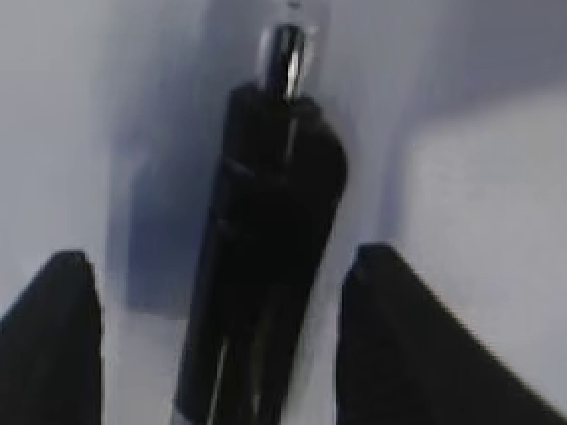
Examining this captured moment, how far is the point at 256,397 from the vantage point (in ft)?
0.44

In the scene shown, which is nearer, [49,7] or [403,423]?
[403,423]

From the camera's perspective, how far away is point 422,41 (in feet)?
0.41

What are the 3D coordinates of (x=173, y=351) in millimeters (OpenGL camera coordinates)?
(-15, -19, -140)

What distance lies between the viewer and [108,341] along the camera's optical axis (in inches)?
5.47

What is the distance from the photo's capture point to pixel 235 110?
0.12 metres

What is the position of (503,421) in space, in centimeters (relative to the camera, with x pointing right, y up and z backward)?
(1.7, -1.6, -8.5)

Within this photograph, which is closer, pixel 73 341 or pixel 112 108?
pixel 73 341

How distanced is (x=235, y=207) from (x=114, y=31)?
0.03 metres

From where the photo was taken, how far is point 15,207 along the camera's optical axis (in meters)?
0.13

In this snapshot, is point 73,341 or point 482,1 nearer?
point 73,341

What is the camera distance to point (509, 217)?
0.439ft

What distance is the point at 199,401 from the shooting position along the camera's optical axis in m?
0.13

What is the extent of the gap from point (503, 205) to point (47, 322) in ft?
0.21

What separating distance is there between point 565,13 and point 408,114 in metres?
0.02

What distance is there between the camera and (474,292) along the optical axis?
138 millimetres

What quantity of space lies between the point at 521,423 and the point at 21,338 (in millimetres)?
45

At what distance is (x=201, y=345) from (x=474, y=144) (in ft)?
0.14

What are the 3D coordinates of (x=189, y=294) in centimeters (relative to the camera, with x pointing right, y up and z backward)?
(-1.3, -1.1, -13.6)

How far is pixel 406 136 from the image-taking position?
0.13 meters

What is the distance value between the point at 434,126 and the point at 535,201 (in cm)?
1.7
